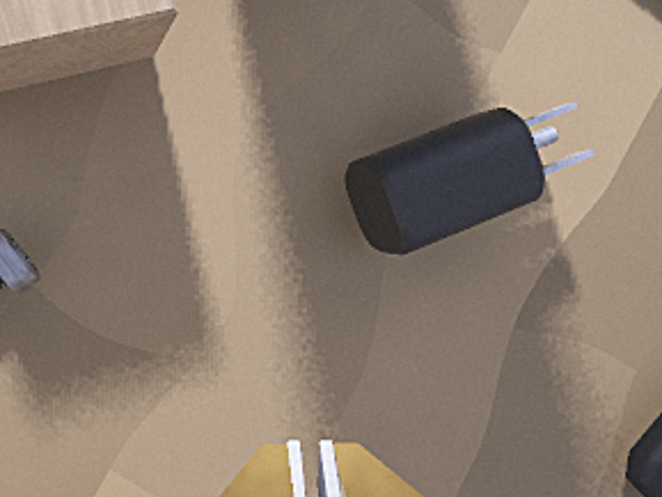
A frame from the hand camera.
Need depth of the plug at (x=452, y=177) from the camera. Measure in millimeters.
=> 199 mm or so.
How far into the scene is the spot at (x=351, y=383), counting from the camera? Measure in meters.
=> Estimated at 0.225 m.
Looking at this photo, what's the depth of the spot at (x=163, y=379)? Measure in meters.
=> Around 0.209 m.
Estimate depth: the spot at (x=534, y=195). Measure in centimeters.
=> The depth is 20.9 cm.
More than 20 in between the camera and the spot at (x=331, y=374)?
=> No
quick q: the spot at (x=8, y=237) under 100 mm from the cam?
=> No
